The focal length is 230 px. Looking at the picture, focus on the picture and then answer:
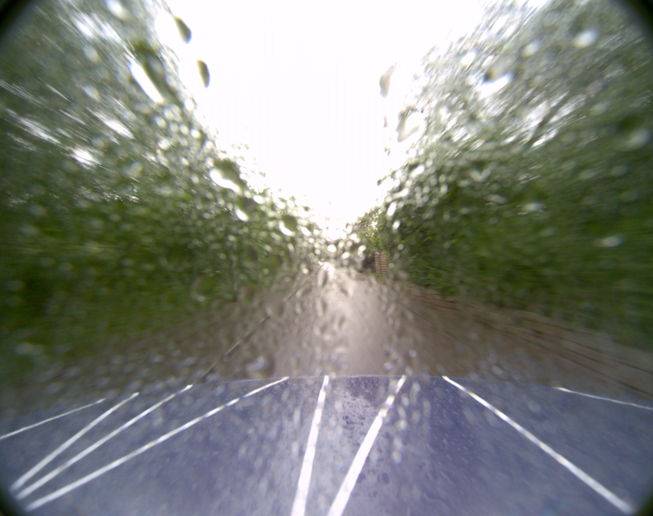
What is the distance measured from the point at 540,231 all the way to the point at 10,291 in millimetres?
8425

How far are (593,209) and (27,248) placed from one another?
8.42 meters

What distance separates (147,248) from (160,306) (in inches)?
75.8

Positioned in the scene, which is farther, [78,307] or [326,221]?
[326,221]

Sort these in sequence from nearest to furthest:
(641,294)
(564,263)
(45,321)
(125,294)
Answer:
(641,294), (564,263), (45,321), (125,294)

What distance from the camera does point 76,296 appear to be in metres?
4.23

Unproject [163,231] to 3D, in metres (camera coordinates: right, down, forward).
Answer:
(-4.51, -0.80, 6.32)

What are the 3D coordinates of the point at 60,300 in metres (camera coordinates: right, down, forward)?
(-4.36, 0.65, 3.75)

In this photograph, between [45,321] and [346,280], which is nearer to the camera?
[45,321]

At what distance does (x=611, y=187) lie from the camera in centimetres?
265

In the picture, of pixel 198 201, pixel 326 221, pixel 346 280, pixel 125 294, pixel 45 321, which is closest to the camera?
pixel 45 321

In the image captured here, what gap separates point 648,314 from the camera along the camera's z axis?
2.20 meters

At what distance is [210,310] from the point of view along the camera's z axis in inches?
249

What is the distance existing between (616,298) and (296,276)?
19445 millimetres

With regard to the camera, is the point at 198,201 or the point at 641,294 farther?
the point at 198,201

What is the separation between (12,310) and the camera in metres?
3.40

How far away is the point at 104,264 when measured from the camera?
5.14 meters

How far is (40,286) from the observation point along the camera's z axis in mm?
3851

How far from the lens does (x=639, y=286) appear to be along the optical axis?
2279mm

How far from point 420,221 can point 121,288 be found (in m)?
7.81

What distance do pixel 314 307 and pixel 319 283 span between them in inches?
321

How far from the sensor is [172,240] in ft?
20.8

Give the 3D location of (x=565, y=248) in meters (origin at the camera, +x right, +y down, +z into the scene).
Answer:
(2.98, -0.15, 2.88)
